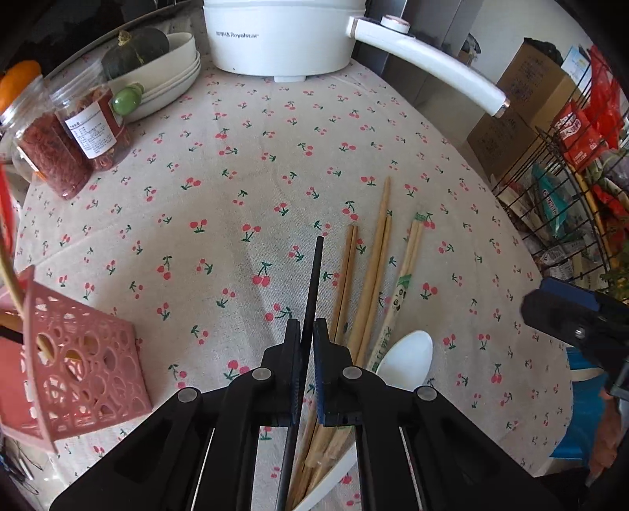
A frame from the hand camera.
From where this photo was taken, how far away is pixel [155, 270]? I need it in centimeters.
Maybe 15.5 cm.
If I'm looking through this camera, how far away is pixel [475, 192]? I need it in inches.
Roughly 8.7 in.
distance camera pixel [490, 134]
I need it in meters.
Around 0.656 m.
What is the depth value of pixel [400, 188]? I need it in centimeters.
That's 20.7 cm.
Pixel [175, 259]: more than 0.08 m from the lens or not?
yes
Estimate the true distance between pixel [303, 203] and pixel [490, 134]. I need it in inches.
About 39.3 in apart.
